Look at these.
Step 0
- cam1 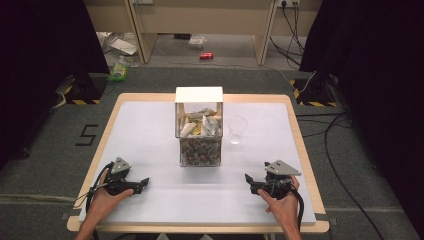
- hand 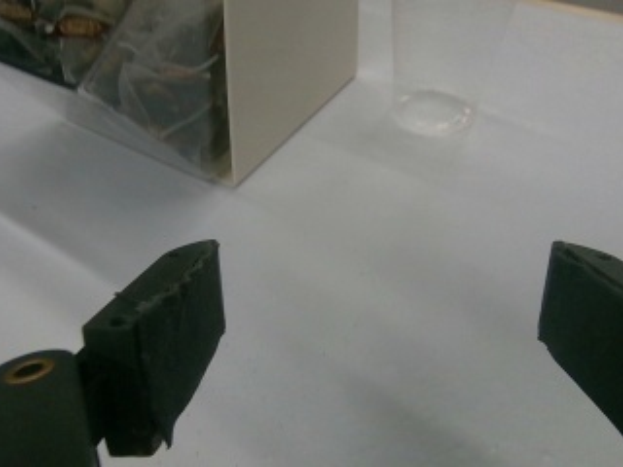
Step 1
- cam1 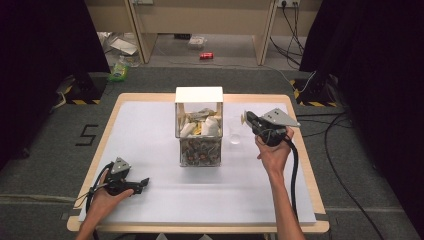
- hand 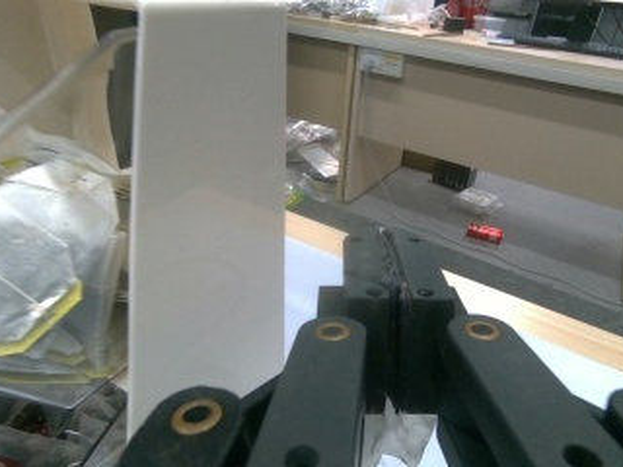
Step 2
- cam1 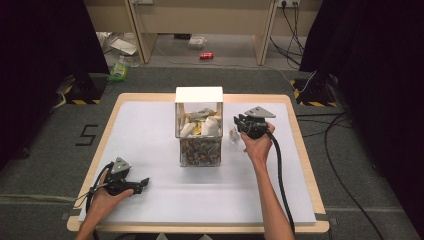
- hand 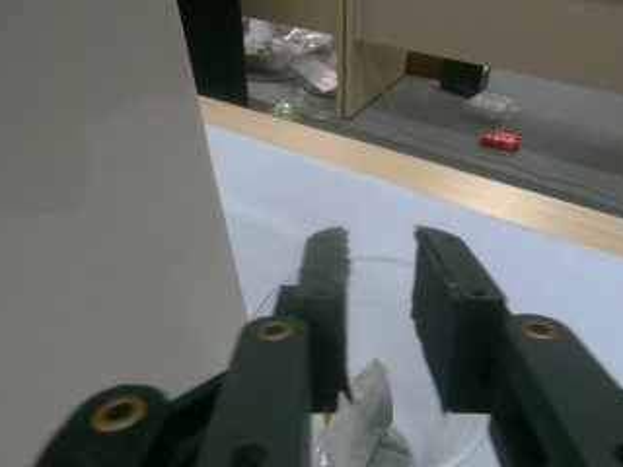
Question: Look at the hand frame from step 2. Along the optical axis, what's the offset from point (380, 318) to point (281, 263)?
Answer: 37 millimeters

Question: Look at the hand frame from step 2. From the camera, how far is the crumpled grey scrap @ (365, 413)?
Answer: 154 millimeters

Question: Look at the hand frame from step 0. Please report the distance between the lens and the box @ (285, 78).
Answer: 211 millimeters

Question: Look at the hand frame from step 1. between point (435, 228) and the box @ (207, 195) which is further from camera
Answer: point (435, 228)

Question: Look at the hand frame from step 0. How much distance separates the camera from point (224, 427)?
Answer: 141 millimeters

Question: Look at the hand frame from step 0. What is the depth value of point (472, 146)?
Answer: 225 millimeters

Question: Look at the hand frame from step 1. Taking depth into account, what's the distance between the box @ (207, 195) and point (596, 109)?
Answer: 1426 millimeters

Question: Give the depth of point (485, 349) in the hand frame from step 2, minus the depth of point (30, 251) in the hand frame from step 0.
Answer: -123 millimeters

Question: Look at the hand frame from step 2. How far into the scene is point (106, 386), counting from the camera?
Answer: 116 millimeters

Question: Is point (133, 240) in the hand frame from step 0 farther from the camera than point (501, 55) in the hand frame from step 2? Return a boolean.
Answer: false

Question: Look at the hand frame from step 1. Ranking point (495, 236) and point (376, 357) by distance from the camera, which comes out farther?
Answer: point (495, 236)

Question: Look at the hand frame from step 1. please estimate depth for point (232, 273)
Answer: 184 millimeters

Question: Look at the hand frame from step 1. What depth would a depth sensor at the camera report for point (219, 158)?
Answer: 154 millimeters

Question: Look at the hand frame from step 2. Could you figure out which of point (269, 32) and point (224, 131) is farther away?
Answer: point (269, 32)

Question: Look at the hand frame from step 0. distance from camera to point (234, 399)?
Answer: 147 millimeters

